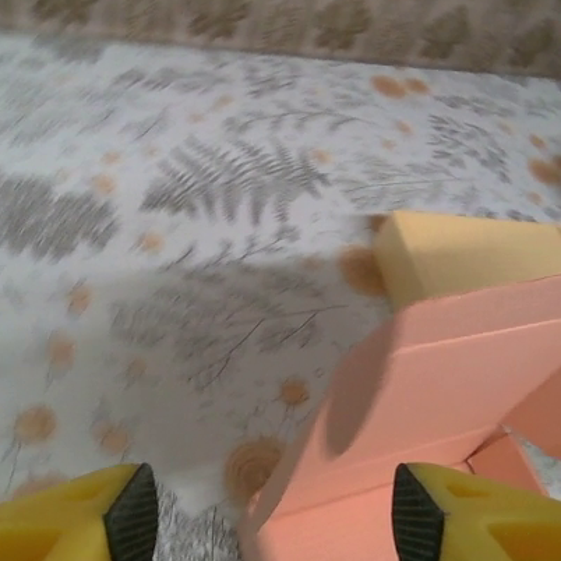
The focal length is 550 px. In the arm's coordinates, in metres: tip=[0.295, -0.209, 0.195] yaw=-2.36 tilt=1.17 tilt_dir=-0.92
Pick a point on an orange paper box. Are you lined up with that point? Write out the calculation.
Orange paper box: pixel (540, 359)
Going straight down, the gripper lands: below the image
Gap right in the image ≈ 0.136 m
Gap up in the image ≈ 0.087 m
Image right, in the arm's axes = (cos(yaw), sin(yaw)) = (cos(-2.36), sin(-2.36)) = (-0.710, -0.704)
Image up, in the arm's axes = (-sin(yaw), cos(yaw)) = (0.704, -0.710)
Move = gap right * image right + gap up * image up = 0.136 * (-0.710, -0.704) + 0.087 * (0.704, -0.710) = (-0.035, -0.158) m
New position = tip + move = (0.295, -0.209) + (-0.035, -0.158) = (0.260, -0.367) m
Distance to move = sqrt((-0.035)^2 + (-0.158)^2) = 0.162 m
Lined up (within 0.02 m)? 0.162 >= 0.02, so no
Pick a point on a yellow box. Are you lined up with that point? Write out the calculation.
Yellow box: pixel (431, 254)
Going straight down, the gripper lands: below the image
Gap right in the image ≈ 0.152 m
Gap up in the image ≈ 0.214 m
Image right, in the arm's axes = (cos(yaw), sin(yaw)) = (cos(-2.36), sin(-2.36)) = (-0.710, -0.704)
Image up, in the arm's axes = (-sin(yaw), cos(yaw)) = (0.704, -0.710)
Move = gap right * image right + gap up * image up = 0.152 * (-0.710, -0.704) + 0.214 * (0.704, -0.710) = (0.043, -0.259) m
New position = tip + move = (0.295, -0.209) + (0.043, -0.259) = (0.338, -0.468) m
Distance to move = sqrt(0.043^2 + (-0.259)^2) = 0.263 m
Lined up (within 0.02 m)? 0.263 >= 0.02, so no
